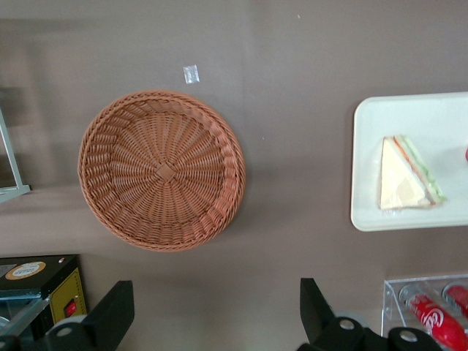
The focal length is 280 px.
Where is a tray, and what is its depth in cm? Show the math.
Position in the image: (433, 120)
Edges: (409, 96), (409, 227)
Size in the image = 227 - 96 = 131 px
Real size ≈ 26.6 cm
Depth = focal length · real size / size in the image = 280 · 26.6 / 131 = 56.9 cm
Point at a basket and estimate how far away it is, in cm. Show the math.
Position in the image: (161, 166)
Edges: (78, 170), (244, 170)
Size in the image = 244 - 78 = 166 px
Real size ≈ 29.2 cm
Depth = focal length · real size / size in the image = 280 · 29.2 / 166 = 49.3 cm
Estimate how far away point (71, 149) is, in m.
0.546
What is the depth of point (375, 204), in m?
0.577
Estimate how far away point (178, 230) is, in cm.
55.7
